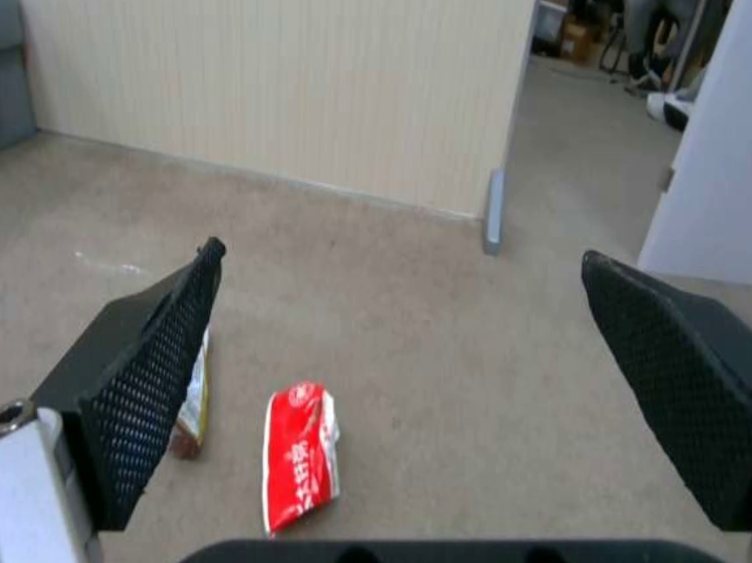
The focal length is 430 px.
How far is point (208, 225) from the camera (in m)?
0.93
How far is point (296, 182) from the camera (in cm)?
113.6
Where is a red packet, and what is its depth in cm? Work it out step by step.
Location: (300, 456)
Edge pixels: (262, 458), (337, 458)
Apparent size = 337 - 262 = 75 px
Physical size ≈ 9.4 cm
Depth = focal length * physical size / apparent size = 430 * 9.4 / 75 = 53.9 cm
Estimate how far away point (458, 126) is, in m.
1.05
